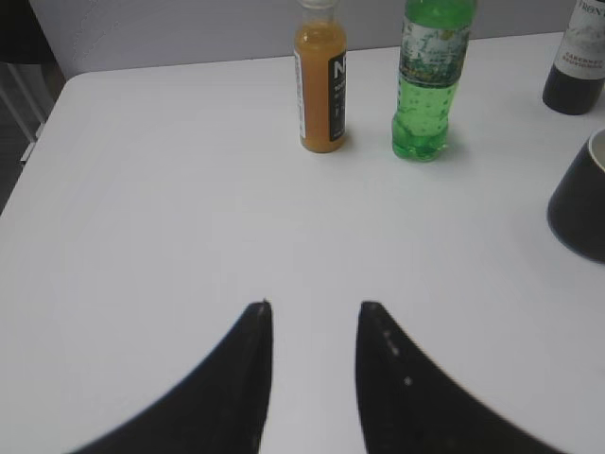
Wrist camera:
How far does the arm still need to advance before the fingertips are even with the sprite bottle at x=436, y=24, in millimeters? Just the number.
304
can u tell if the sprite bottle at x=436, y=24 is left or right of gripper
right
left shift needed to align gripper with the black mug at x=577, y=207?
No
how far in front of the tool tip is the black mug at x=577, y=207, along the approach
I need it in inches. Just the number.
10.0
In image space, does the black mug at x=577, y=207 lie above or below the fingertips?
Above
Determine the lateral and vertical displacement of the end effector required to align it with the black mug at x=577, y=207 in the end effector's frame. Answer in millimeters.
right: 214 / down: 54
